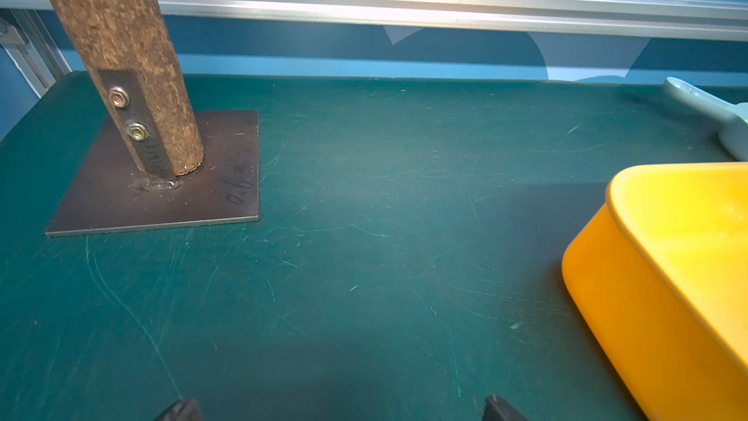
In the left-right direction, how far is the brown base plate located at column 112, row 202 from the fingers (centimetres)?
17 centimetres left
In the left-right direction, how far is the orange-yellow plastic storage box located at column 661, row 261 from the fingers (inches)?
6 inches right
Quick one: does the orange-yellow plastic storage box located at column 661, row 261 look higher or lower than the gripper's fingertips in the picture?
higher
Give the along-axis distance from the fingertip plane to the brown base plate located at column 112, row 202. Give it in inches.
~5 inches
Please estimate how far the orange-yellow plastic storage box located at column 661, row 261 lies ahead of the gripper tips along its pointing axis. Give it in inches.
~2 inches
